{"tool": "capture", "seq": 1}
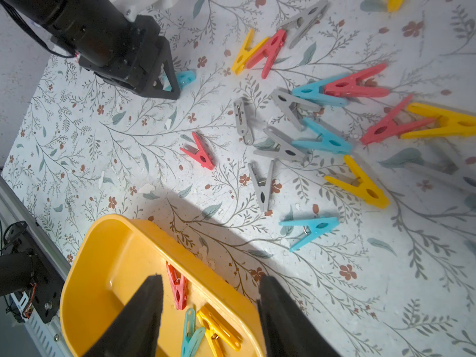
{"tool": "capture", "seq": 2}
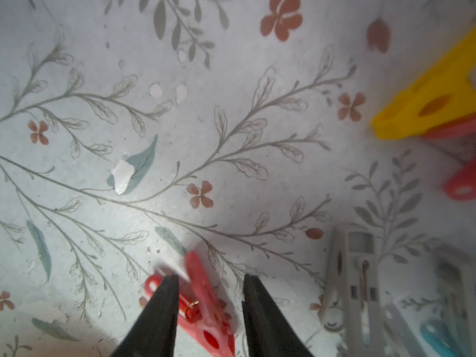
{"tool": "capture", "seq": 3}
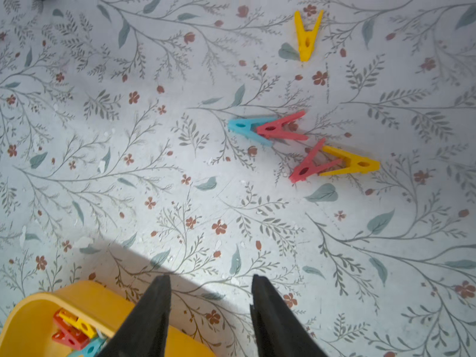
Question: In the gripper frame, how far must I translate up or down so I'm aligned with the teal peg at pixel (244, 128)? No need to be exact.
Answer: Nudge it 30 mm up.

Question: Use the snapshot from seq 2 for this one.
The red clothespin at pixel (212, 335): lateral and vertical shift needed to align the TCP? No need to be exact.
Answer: Move the gripper 1 mm to the right and 33 mm down.

